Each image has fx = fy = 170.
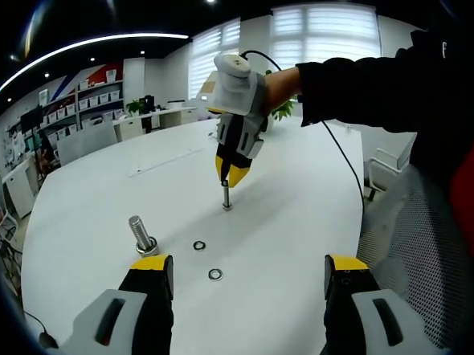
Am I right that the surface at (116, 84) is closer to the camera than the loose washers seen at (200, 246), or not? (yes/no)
no
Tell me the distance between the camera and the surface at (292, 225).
10.8 inches
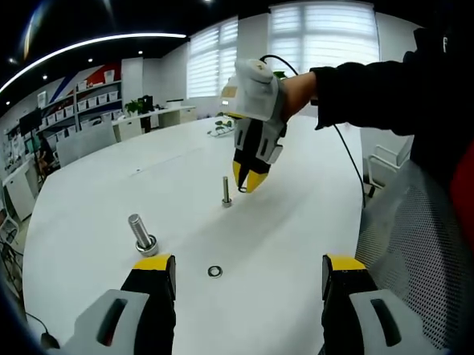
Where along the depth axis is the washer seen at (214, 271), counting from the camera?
7.7 inches
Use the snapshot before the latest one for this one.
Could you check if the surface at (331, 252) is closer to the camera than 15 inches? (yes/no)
yes
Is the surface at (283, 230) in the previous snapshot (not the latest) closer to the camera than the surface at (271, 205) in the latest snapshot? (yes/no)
yes
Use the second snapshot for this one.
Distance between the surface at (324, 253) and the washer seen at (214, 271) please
6.3 inches
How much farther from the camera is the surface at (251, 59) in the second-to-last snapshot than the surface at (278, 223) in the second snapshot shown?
85.3 inches
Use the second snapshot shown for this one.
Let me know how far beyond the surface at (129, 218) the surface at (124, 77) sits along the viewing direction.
135.8 inches
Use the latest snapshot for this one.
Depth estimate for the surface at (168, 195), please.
14.0 inches
